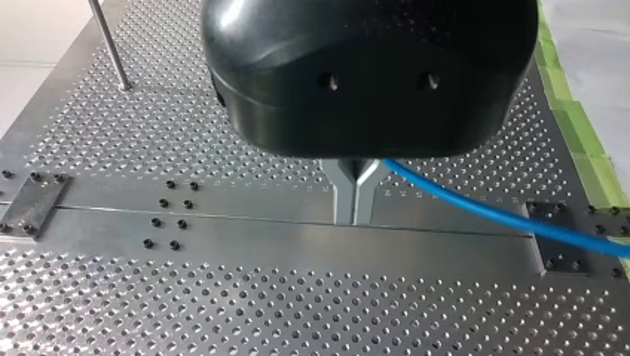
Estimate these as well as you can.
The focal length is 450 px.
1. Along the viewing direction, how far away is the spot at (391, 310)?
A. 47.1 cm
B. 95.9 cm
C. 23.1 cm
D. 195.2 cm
A. 47.1 cm
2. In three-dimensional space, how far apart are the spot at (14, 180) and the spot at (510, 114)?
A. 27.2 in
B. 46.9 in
A. 27.2 in
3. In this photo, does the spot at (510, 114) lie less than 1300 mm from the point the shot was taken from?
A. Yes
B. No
A. Yes
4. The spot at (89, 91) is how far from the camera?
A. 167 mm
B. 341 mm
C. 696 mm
C. 696 mm
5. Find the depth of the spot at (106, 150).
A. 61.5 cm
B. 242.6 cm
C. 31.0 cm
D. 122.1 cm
A. 61.5 cm
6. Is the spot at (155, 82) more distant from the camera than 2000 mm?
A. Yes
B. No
B. No
